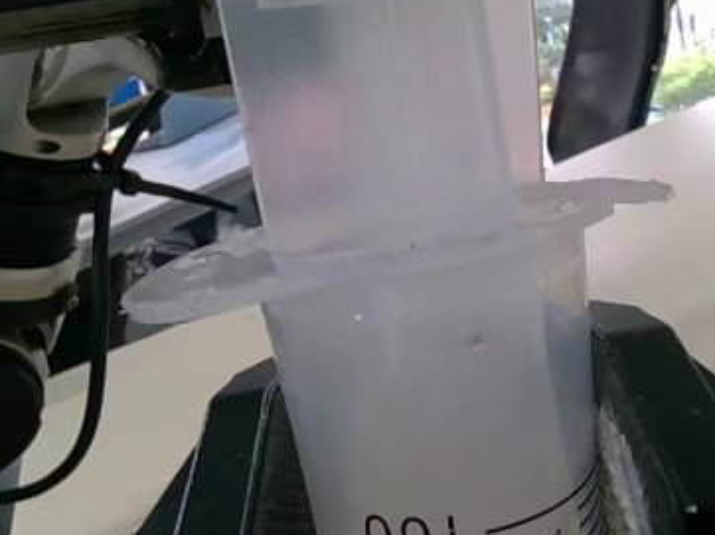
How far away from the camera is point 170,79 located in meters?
0.179

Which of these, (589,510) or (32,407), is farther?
(32,407)

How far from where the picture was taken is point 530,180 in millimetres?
74

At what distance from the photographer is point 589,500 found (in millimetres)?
77

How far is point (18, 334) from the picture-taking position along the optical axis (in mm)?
275

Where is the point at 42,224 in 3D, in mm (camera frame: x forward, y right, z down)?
(257, -103, -14)

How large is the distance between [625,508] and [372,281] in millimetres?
33

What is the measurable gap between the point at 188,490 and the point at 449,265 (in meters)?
0.031

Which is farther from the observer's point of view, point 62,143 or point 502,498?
point 62,143

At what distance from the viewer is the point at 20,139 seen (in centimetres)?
23.7

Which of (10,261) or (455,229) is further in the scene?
(10,261)

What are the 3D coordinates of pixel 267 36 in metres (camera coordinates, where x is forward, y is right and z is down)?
(0.073, -0.008, -0.021)

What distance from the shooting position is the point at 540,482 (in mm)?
73

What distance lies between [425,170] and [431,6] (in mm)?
14

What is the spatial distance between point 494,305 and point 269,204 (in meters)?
0.024

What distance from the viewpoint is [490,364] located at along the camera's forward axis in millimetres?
70

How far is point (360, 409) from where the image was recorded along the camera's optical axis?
72 mm

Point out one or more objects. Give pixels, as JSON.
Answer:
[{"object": "fat see-through barrel", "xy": [439, 502]}]
